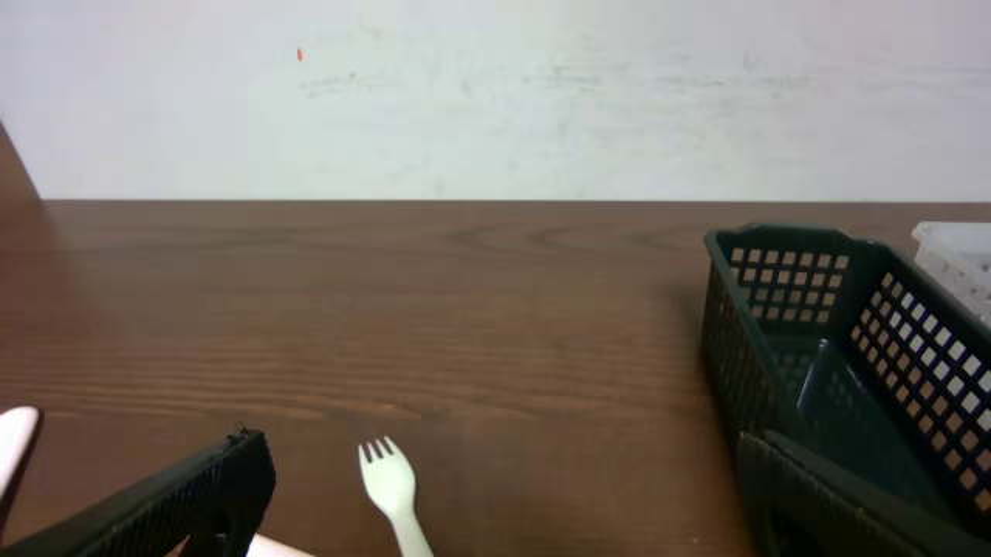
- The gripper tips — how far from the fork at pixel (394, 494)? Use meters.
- 0.198 meters
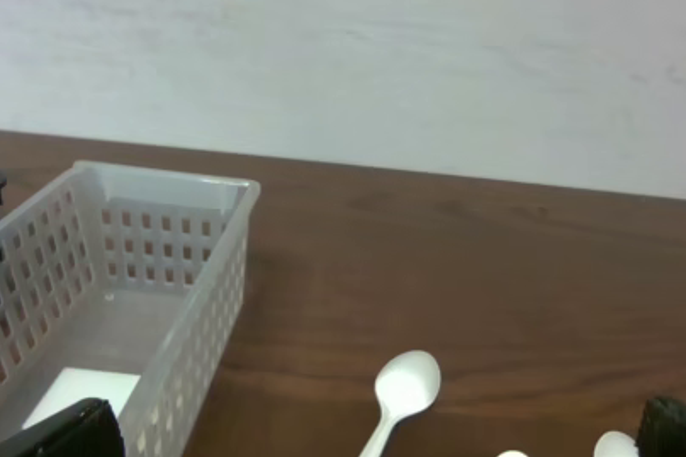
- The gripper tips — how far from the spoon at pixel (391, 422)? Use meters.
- 0.226 meters
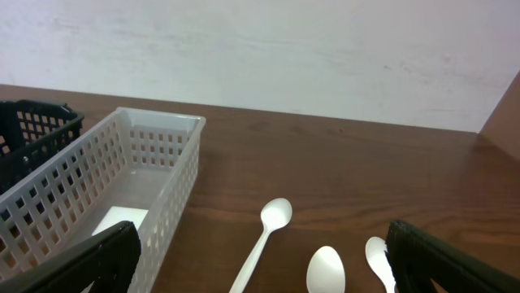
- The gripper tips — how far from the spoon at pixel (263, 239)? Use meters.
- 0.220 meters
